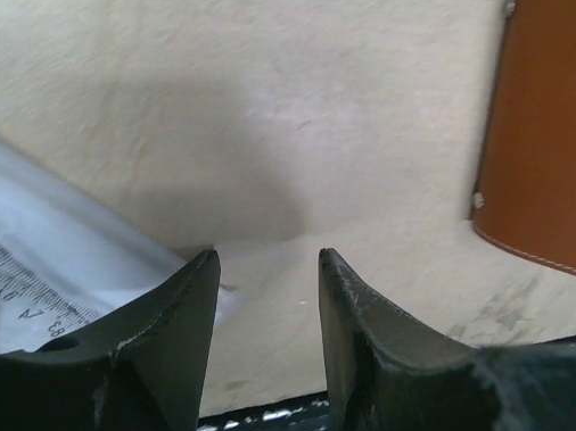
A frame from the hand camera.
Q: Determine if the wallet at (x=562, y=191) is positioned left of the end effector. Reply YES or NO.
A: NO
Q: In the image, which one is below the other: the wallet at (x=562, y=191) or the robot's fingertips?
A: the robot's fingertips
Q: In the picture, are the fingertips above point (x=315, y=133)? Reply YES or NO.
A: NO
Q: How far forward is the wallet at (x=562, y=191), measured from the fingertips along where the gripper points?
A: 0.014 metres
